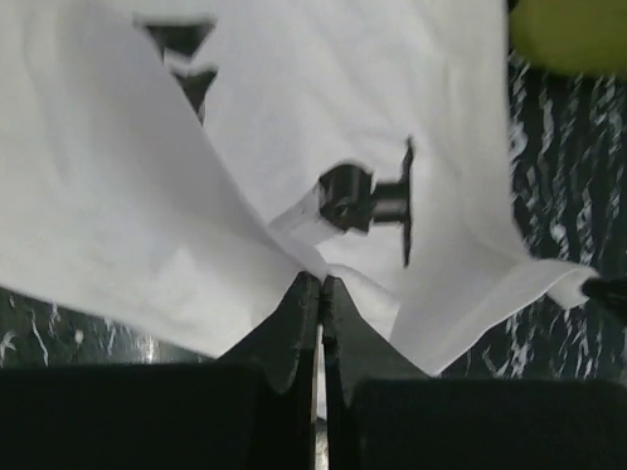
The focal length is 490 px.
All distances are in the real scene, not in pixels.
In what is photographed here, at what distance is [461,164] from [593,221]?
261mm

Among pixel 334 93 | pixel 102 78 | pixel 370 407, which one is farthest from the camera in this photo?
pixel 334 93

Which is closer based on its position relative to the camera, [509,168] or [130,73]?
[130,73]

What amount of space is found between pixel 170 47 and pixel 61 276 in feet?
0.53

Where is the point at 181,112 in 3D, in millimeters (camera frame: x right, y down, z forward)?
(-87, -81, 326)

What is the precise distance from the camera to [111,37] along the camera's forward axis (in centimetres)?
29.8

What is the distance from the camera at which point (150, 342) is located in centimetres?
34.4

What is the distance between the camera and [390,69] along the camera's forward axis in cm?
40.9

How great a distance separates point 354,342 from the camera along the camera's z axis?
9.0 cm

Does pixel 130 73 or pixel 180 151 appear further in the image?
pixel 180 151

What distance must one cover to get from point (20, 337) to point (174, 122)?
162 mm

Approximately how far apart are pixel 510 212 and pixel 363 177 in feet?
0.66

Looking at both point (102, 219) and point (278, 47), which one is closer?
point (102, 219)

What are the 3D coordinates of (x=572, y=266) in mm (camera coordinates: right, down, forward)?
(200, 24, 372)

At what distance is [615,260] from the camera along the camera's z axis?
65.5 cm

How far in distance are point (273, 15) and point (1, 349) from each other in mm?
279

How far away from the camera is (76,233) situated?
0.31m

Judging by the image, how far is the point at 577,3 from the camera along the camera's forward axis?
396 mm

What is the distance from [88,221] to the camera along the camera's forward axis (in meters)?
0.31

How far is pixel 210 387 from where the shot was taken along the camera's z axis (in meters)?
0.03

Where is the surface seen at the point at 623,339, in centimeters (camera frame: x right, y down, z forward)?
(45.7, 15.4, 70.6)

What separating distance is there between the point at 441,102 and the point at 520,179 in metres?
0.15

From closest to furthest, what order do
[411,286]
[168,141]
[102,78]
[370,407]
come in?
[370,407]
[102,78]
[168,141]
[411,286]
